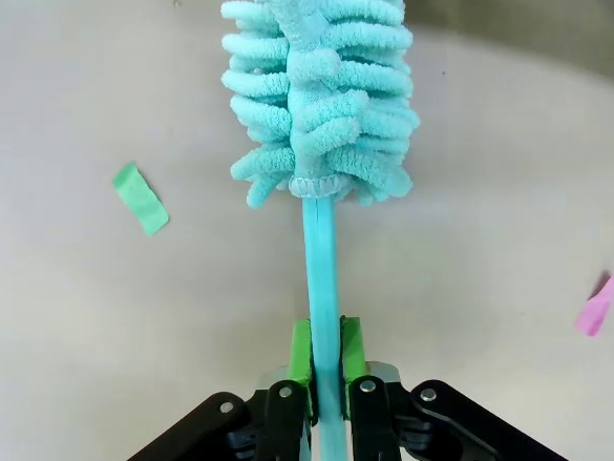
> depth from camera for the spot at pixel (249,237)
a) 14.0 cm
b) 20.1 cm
b
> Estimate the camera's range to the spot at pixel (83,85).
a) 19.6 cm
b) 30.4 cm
a
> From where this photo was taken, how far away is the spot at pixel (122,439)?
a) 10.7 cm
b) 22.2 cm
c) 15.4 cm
b
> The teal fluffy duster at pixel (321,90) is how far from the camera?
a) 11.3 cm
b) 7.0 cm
a
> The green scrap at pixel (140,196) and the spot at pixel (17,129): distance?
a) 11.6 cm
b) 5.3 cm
a
